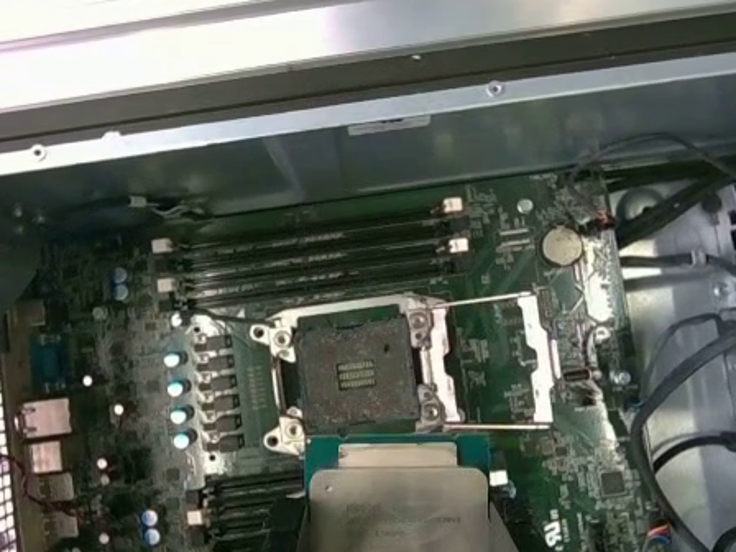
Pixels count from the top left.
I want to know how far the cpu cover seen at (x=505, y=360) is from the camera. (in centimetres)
The camera is 33.5 centimetres from the cpu cover seen at (x=505, y=360).
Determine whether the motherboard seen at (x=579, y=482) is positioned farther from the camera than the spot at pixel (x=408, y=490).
yes
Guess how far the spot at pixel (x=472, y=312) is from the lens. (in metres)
It's about 0.337 metres away.
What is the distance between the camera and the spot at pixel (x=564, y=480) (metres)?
Roughly 0.330 metres.
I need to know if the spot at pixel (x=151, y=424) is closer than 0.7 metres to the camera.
yes
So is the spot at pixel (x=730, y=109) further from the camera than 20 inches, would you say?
no
